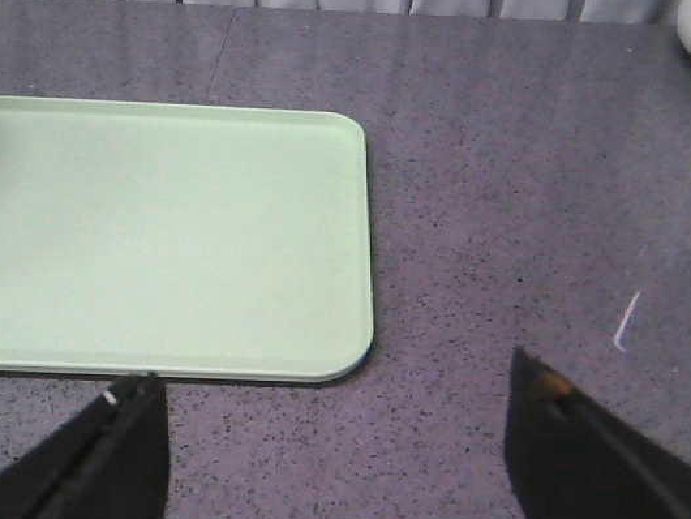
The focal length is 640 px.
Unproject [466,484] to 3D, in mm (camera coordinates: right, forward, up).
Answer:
(57, 312, -107)

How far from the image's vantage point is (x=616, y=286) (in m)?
0.415

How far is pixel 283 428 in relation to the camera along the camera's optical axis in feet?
1.072

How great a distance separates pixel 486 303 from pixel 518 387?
29.3 cm

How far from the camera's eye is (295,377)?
1.116 feet

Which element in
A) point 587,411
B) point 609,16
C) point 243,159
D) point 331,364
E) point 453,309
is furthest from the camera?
point 609,16

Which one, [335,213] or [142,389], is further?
[335,213]

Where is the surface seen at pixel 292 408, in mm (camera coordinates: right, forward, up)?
(-28, 335, -77)

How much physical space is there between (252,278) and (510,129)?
0.899 ft

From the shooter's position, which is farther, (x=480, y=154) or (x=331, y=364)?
(x=480, y=154)

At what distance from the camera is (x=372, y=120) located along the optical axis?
0.543 m

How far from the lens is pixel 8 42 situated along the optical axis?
60.6cm

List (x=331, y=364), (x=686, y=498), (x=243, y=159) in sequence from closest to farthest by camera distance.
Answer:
(x=686, y=498)
(x=331, y=364)
(x=243, y=159)

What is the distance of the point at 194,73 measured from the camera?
1.914 feet

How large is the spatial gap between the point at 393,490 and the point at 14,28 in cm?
58.7

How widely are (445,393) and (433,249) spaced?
113mm

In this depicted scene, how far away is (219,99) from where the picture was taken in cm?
55.3

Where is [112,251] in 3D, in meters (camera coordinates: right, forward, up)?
(-0.149, 0.406, 0.005)

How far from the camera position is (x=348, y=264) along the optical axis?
0.412 metres

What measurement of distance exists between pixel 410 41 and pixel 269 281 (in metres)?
0.371

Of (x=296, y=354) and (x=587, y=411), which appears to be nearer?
(x=587, y=411)

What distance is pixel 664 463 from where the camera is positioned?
0.081m

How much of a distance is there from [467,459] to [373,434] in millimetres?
47
